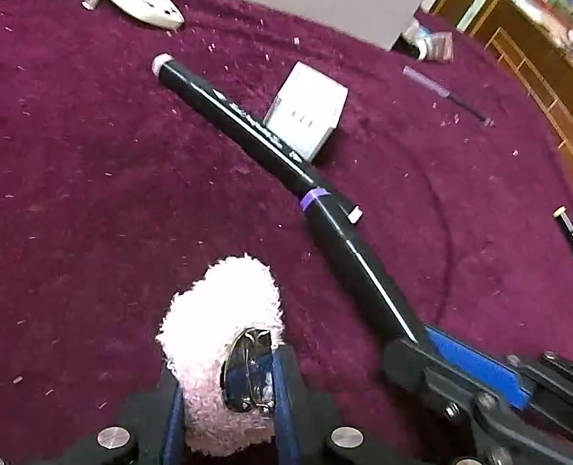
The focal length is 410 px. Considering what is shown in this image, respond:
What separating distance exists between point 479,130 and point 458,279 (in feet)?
0.728

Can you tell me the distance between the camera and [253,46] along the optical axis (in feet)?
0.967

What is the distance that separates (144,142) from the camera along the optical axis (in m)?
0.198

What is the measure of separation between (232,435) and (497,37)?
1.480 m

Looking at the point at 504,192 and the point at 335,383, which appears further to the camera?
the point at 504,192

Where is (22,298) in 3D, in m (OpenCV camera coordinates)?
(-0.099, 0.024, 0.132)

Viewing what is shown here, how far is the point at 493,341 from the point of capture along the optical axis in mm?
229

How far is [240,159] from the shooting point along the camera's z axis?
0.219 metres

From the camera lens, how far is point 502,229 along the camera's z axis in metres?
0.303

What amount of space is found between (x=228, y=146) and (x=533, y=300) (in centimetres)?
25.0

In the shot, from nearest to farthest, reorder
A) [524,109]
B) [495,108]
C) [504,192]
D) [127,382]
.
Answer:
[127,382] < [504,192] < [495,108] < [524,109]

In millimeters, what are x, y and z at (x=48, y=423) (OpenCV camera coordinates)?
(-80, 65, 113)

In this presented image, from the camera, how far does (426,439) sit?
0.173m

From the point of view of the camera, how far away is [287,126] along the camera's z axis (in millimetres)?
216

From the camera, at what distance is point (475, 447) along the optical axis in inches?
4.05

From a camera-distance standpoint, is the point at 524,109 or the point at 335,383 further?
the point at 524,109

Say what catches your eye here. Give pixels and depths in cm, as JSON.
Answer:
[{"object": "pink fluffy clip", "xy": [218, 312], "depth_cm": 10.8}, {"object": "maroon cloth", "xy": [23, 205], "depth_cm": 15.1}]

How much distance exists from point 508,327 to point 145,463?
24.9 cm
